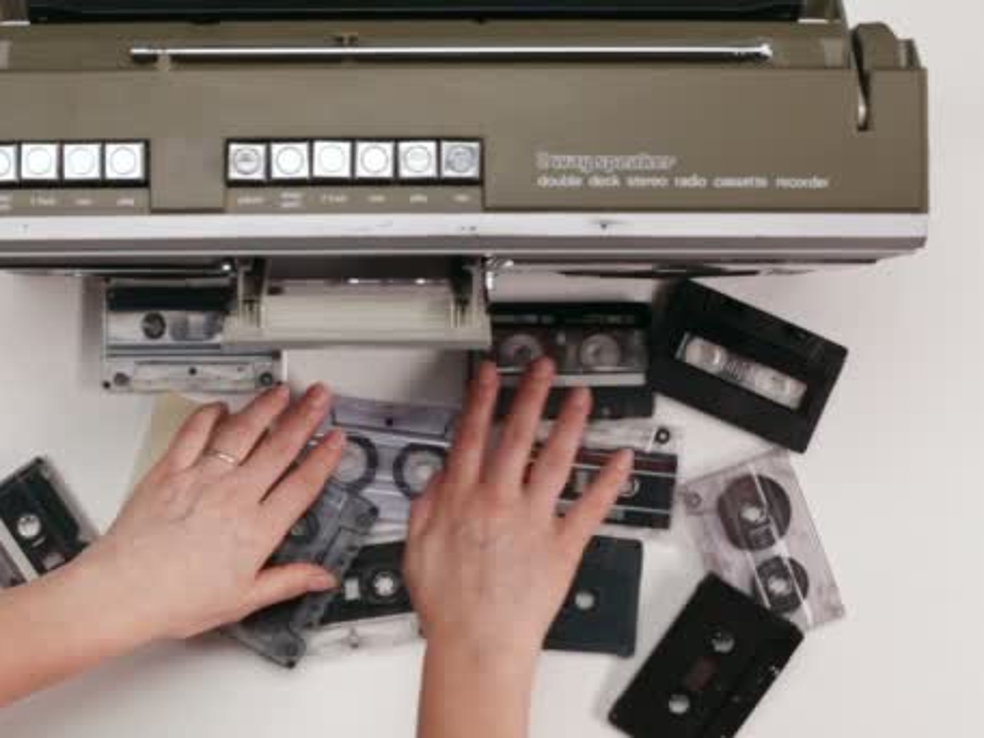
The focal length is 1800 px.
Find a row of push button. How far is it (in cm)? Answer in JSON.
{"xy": [352, 160], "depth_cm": 80.9}
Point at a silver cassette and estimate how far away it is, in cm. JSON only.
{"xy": [309, 547], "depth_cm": 98.5}
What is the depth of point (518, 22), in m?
0.83
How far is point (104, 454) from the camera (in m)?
0.99
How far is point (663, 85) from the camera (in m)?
0.81
